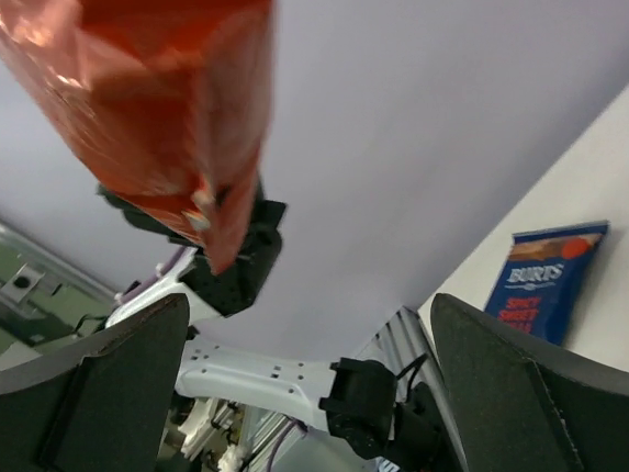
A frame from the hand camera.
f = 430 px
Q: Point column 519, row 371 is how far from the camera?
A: Around 86 millimeters.
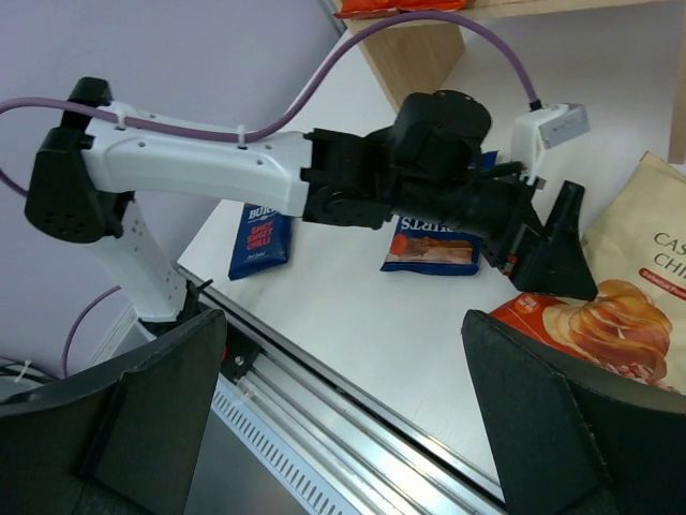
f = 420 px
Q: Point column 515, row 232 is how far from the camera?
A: Around 380 millimeters.
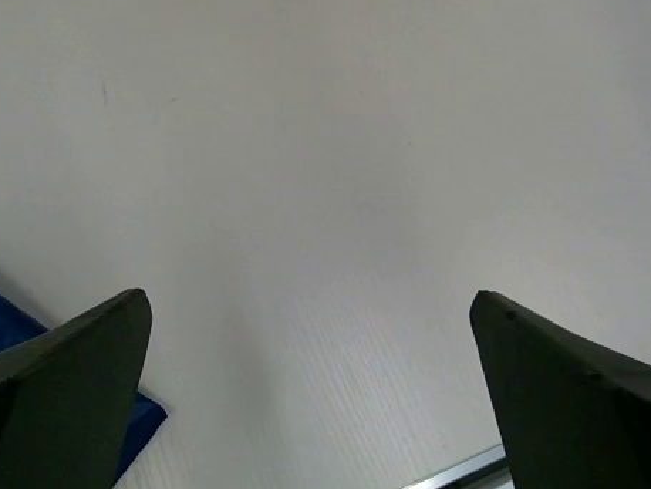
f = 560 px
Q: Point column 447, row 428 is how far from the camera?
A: Around 364 millimeters.
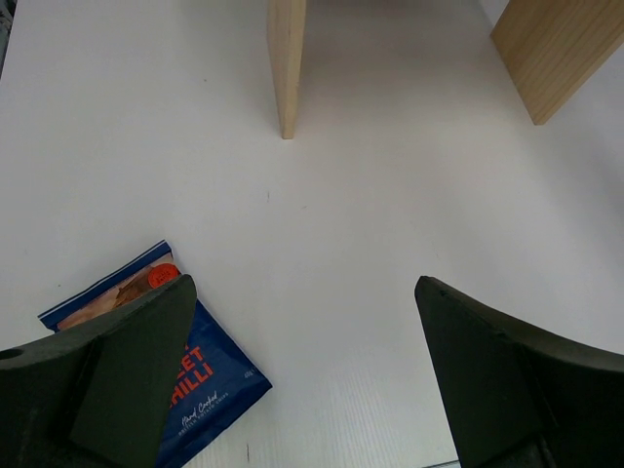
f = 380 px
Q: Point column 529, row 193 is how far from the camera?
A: Around 516 millimeters.
